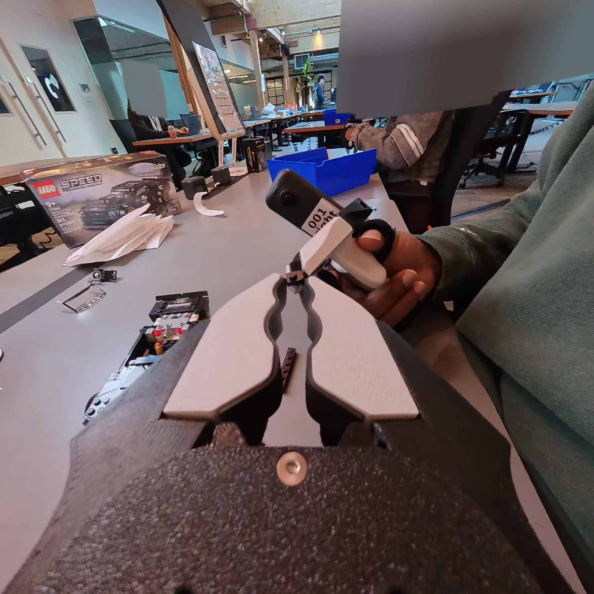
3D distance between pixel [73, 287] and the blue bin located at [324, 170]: 23.7 inches
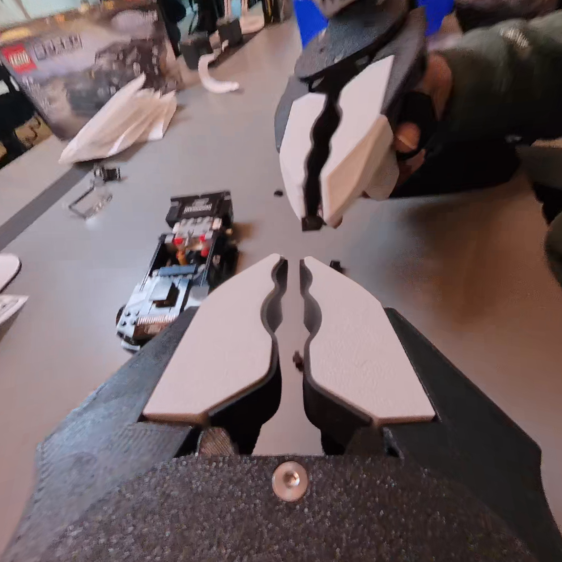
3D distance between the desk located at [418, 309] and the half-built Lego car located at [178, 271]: 7.5 inches
